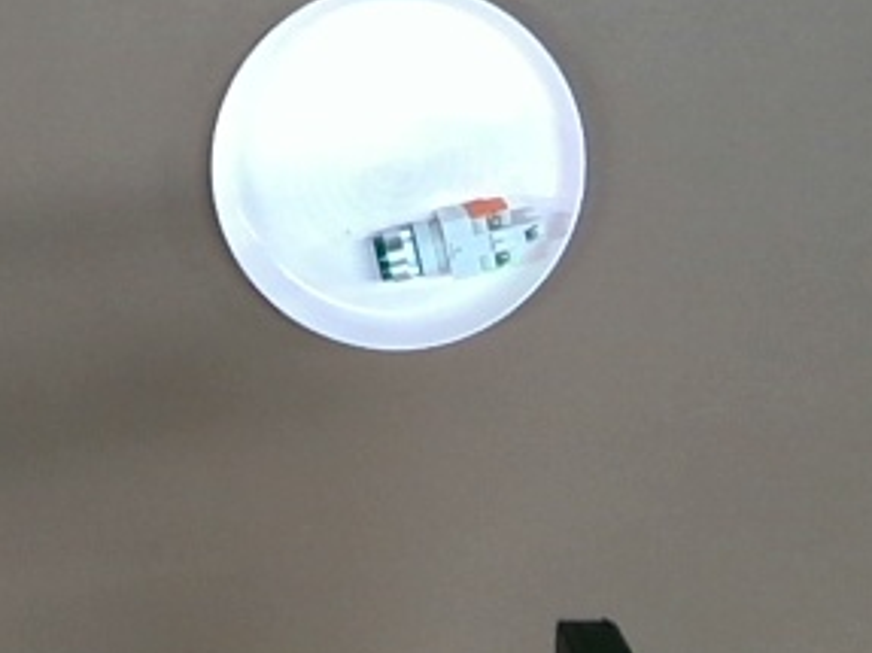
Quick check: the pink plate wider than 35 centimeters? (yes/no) No
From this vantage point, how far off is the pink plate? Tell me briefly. About 58.6 centimeters.
